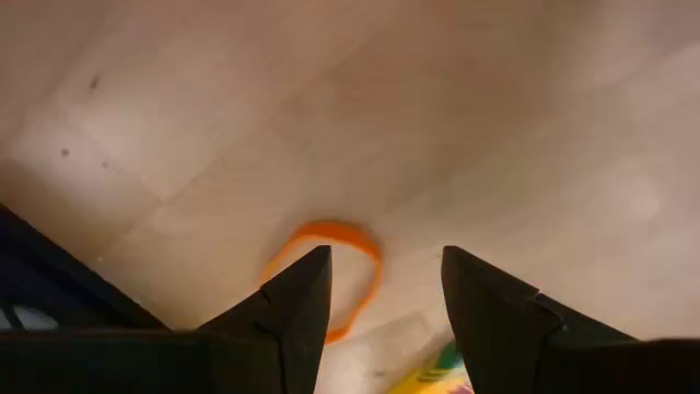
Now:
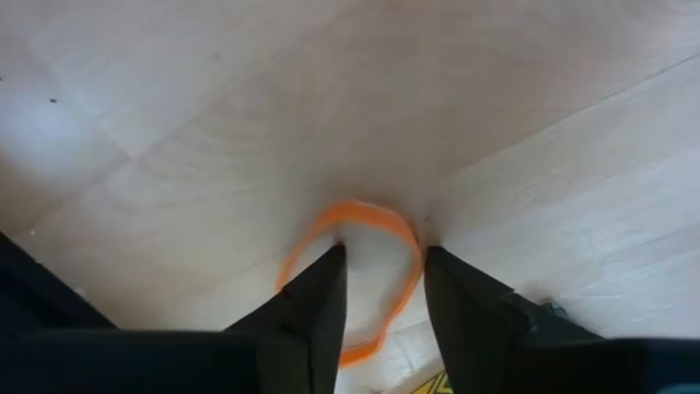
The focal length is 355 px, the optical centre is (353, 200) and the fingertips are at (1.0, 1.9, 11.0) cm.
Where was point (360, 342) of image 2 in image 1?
[337, 328]
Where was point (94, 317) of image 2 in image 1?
[149, 319]
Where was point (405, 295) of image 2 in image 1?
[369, 296]
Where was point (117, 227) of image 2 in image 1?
[158, 250]
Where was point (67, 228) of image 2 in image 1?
[123, 254]
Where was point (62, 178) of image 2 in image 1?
[117, 219]
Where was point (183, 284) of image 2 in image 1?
[205, 289]
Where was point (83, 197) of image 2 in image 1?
[132, 231]
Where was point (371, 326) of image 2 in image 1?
[343, 316]
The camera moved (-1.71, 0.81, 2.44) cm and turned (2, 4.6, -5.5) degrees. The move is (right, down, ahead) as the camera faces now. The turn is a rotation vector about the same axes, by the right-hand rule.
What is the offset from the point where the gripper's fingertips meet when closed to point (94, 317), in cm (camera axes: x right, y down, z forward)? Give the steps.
Match in image 1: (149, 319)
Lens distortion: small
Corrected for the turn = (149, 319) rotated by (-2, -4.6, 5.5) degrees = (94, 317)
Parallax in x = 94 − 94 = 0 px, too small to triangulate
Estimated depth ≈ 11.8 cm
Right of the camera = (x − centre x) × depth / focal length = (94 − 353) × 11.8 / 355 = -8.6 cm
Down from the camera = (y − centre y) × depth / focal length = (317 − 200) × 11.8 / 355 = 3.9 cm
From the fingertips = (right, down, depth) − fingertips = (-8.6, 3.9, 11.8) − (1.0, 1.9, 11.0) = (-9.6, 2.0, 0.8) cm
Between the fingers? no
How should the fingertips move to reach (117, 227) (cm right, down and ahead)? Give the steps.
Match in image 1: (158, 250)
Lens distortion: small
Corrected for the turn = (158, 250) rotated by (-2, -4.6, 5.5) degrees = (113, 244)
Parallax in y = 244 − 227 = 17 px
Pixels from centre = 244 − 200 = 44 px
Depth = (focal length × move down − pixels from centre × move ahead) / parallax = (355 × 0.81 − 44 × 2.44) / 17 = (287.55 − 107.36) / 17 = 180.19 / 17 = 10.6 cm
Right of the camera = (x − centre x) × depth / focal length = (117 − 353) × 10.6 / 355 = -7.0 cm
Down from the camera = (y − centre y) × depth / focal length = (227 − 200) × 10.6 / 355 = 0.8 cm
From the fingertips = (right, down, depth) − fingertips = (-7.0, 0.8, 10.6) − (1.0, 1.9, 11.0) = (-8.0, -1.1, -0.4) cm
Between the fingers? no
